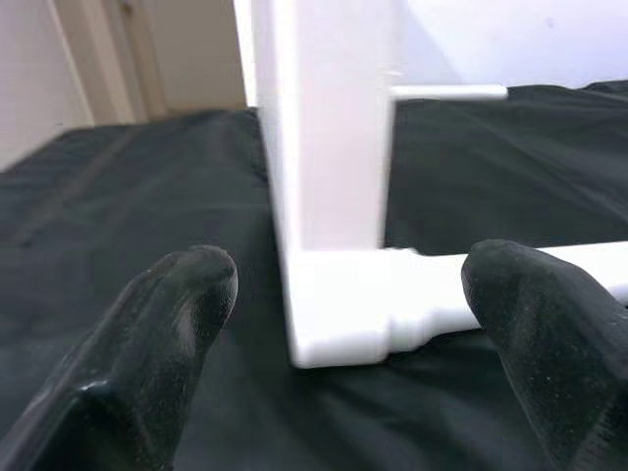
Question: Next: depth of pixel (134, 189) minus depth of pixel (507, 252).
Answer: 10.2 in.

Question: Order pixel (489, 89) and pixel (424, 403) by distance to the camera: which is closest?
Answer: Pixel (424, 403).

Question: Which lies at the greater depth: pixel (585, 336) or pixel (603, 80)?
Answer: Pixel (603, 80).

Question: Now find how far pixel (593, 207) is from pixel (507, 252).
Answer: 9.8 in.

Question: Is pixel (593, 207) out past 7 in from the camera? Answer yes or no.
Answer: Yes.

